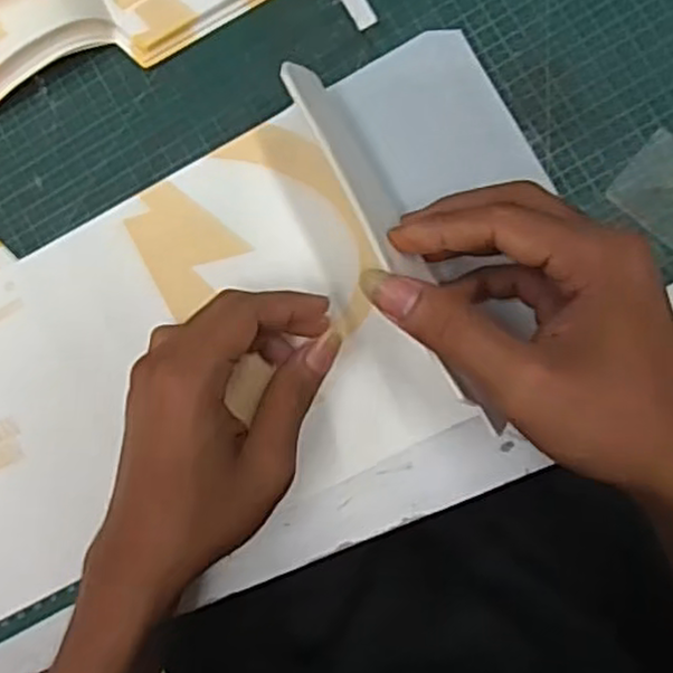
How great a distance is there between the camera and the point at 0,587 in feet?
1.238

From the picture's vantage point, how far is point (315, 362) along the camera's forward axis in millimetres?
340

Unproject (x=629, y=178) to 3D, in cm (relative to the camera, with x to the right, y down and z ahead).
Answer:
(13.4, -7.5, 37.8)

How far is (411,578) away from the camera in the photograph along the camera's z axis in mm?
449

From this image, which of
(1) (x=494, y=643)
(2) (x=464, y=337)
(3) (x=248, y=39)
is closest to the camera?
(2) (x=464, y=337)

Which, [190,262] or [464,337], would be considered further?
[190,262]

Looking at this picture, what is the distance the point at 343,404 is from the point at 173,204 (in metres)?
0.130

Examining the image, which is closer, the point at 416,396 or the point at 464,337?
the point at 464,337

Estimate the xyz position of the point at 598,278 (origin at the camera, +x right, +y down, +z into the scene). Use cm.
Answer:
(8.7, -2.0, 27.7)

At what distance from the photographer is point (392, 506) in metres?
0.379

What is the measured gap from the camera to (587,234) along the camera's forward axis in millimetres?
283

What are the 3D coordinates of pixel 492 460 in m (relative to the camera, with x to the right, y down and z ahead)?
(0.070, 0.057, 0.376)

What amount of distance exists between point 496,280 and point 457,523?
0.530 feet

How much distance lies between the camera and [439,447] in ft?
1.238

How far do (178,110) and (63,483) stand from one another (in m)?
0.199

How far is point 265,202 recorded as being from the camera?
14.85 inches

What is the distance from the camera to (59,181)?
376mm

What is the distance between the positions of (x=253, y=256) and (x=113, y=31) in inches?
5.28

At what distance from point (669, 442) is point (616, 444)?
1.6 centimetres

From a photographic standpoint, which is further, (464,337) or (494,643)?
(494,643)

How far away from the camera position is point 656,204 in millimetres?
378

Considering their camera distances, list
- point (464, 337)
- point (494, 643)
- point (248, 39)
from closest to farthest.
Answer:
point (464, 337)
point (248, 39)
point (494, 643)

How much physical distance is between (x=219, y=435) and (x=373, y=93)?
186 mm
